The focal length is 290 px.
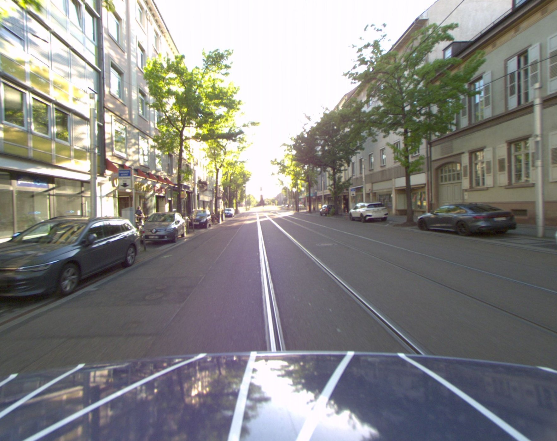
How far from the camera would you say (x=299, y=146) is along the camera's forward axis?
34.9m

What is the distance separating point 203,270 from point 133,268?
93.5 inches

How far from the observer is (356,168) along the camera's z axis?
4078cm

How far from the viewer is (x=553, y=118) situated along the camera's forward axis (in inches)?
571

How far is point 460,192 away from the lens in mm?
21516

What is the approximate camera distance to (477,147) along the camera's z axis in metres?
19.2

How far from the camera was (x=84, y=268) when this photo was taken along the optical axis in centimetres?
578

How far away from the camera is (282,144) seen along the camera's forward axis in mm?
52198

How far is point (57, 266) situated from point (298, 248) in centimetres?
789

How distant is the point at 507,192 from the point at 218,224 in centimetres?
2171

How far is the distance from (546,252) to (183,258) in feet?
38.3

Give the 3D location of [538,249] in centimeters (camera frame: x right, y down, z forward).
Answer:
(852, 93, 1037)

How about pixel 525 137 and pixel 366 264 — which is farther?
pixel 525 137

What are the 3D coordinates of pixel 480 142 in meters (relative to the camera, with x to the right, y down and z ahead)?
(12.49, -4.92, 18.99)

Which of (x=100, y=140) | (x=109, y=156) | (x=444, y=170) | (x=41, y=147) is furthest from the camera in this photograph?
(x=444, y=170)

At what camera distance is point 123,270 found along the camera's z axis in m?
7.72

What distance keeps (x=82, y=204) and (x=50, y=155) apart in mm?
4557

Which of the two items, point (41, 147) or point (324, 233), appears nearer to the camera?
point (41, 147)

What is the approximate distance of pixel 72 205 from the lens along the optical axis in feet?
50.6

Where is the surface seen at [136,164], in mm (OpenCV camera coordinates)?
(-10695, -4187, 20483)

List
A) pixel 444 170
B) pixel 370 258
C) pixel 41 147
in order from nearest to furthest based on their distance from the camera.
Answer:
pixel 370 258, pixel 41 147, pixel 444 170

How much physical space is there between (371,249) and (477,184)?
13.8 metres

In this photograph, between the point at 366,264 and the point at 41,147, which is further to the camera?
the point at 41,147
